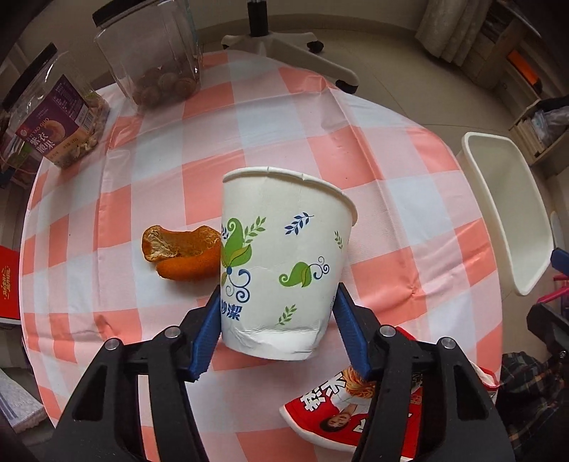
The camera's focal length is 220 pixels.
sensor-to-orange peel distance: 14.7 centimetres.
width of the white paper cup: 5.8 centimetres.
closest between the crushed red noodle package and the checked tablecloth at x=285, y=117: The crushed red noodle package.
